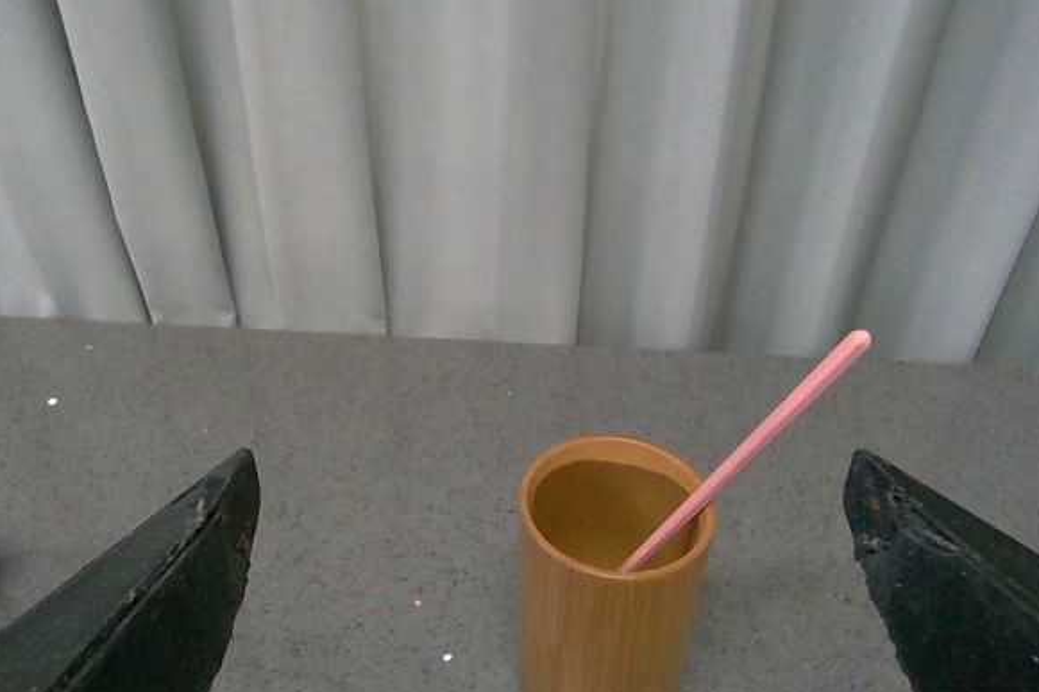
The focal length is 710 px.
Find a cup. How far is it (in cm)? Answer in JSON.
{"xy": [605, 635], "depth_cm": 29.5}
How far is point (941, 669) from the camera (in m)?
0.082
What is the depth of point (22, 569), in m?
0.431
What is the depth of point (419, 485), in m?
0.490
